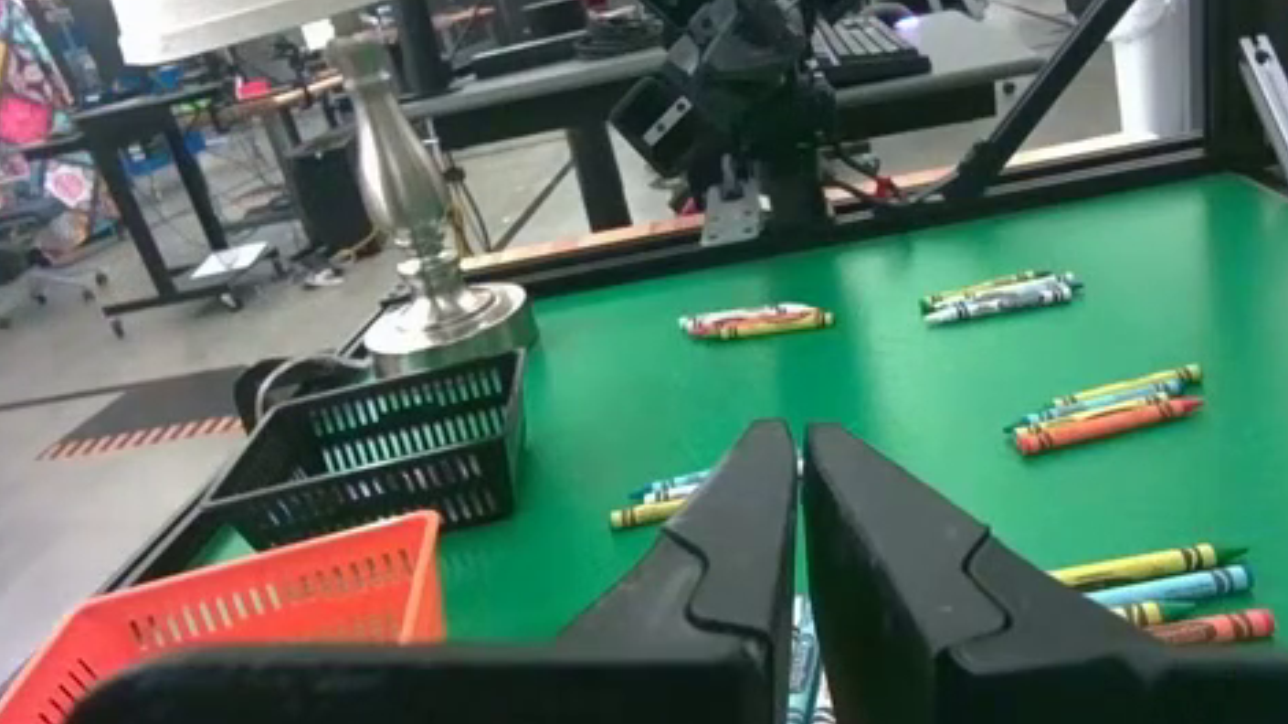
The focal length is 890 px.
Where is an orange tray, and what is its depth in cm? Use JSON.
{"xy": [335, 588], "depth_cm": 37.3}
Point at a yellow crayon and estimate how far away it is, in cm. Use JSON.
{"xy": [1187, 374], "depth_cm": 44.7}
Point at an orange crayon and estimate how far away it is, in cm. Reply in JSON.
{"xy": [1034, 437], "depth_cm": 42.4}
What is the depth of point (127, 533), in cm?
239.9
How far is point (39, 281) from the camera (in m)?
5.00
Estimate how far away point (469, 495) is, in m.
0.45
